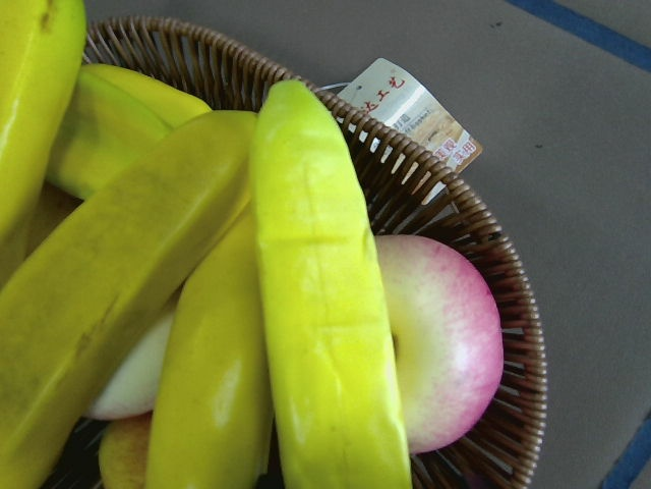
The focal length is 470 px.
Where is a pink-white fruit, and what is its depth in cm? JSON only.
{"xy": [446, 331], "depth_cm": 14.7}
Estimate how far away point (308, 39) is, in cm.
25.0
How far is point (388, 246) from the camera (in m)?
0.163
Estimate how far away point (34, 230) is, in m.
0.193
